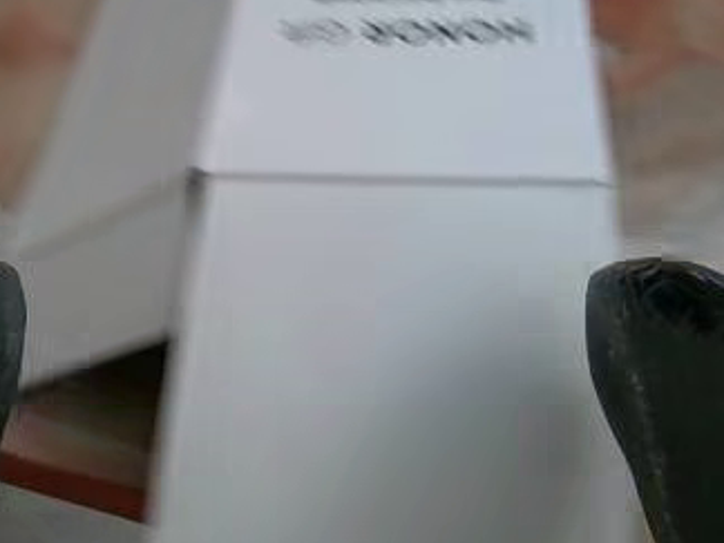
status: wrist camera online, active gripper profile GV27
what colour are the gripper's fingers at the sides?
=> black
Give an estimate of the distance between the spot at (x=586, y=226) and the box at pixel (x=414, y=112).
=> 1.2 in
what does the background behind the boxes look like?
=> it's a blurry surface with patches of reddish-brown and pale grey.
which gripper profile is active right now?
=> the active gripper profile is GV27.
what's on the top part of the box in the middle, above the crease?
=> some blurry dark lettering
